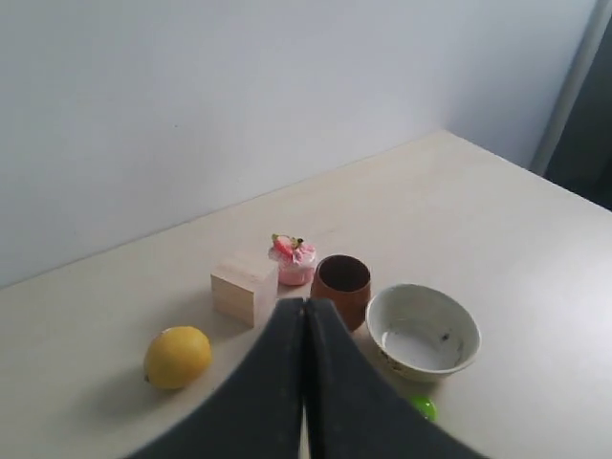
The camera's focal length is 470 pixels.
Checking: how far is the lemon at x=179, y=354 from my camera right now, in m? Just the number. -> 0.480
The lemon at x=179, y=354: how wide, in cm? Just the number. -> 6.6
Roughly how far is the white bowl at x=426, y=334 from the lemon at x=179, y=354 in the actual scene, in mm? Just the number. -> 293
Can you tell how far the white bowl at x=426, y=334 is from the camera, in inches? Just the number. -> 22.8
